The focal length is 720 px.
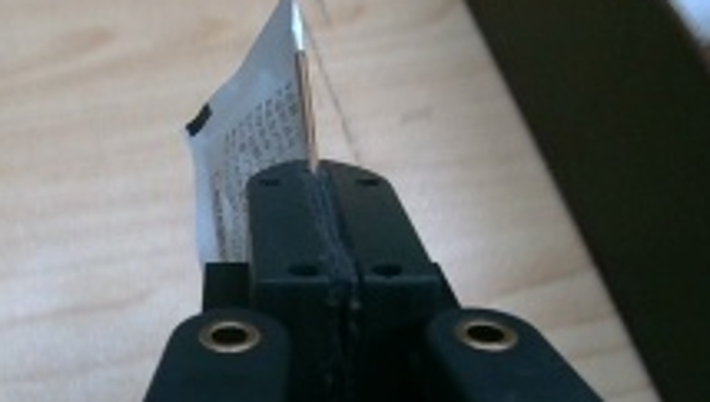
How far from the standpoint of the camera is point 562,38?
20.4 centimetres

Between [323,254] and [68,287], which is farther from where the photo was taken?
[68,287]

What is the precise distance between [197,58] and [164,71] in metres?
0.012

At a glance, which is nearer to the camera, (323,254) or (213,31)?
(323,254)

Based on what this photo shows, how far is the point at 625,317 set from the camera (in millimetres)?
190

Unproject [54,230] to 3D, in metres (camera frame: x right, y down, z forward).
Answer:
(-0.078, 0.008, 0.178)

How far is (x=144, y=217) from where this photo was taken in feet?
0.608

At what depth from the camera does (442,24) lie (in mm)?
249

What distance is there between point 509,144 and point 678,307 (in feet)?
0.232

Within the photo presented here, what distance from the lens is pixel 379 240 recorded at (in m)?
0.095

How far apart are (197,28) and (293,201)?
0.466 ft

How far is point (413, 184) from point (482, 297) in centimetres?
3.8

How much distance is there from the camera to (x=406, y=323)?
0.286 feet

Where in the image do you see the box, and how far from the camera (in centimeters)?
[618, 61], 18.4 centimeters

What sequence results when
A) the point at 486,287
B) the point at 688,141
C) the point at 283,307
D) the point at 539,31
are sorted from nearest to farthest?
1. the point at 283,307
2. the point at 688,141
3. the point at 486,287
4. the point at 539,31

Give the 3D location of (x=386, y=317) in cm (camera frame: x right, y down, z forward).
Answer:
(0.3, 1.4, 8.6)

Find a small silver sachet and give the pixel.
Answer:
(257,137)

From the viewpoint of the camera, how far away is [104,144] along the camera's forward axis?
197 mm

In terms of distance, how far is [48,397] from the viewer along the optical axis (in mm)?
153
